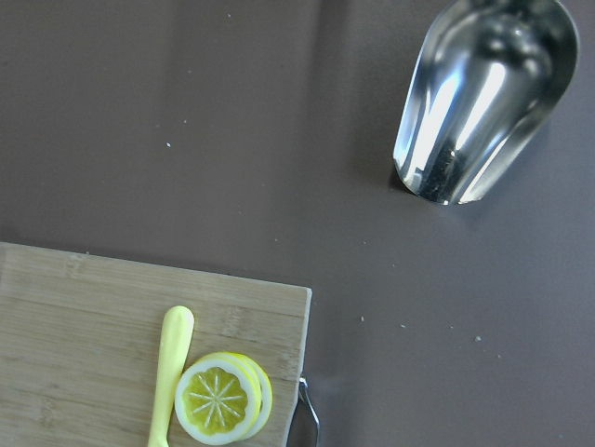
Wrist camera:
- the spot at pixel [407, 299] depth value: 314 mm
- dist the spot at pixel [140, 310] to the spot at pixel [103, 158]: 134 mm
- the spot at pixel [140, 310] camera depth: 324 mm
